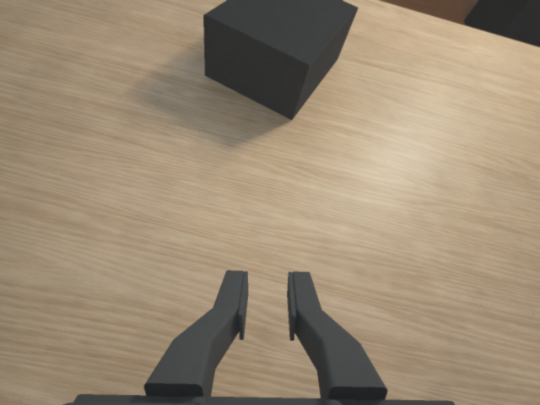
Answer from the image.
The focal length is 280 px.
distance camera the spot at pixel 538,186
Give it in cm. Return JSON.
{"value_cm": 26.9}
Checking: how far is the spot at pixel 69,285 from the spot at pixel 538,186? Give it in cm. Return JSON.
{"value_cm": 38.8}
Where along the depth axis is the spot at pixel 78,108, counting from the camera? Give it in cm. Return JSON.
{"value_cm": 22.1}
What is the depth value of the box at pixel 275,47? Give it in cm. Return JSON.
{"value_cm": 21.4}
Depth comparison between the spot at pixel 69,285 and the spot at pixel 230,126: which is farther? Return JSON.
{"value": "spot at pixel 230,126"}
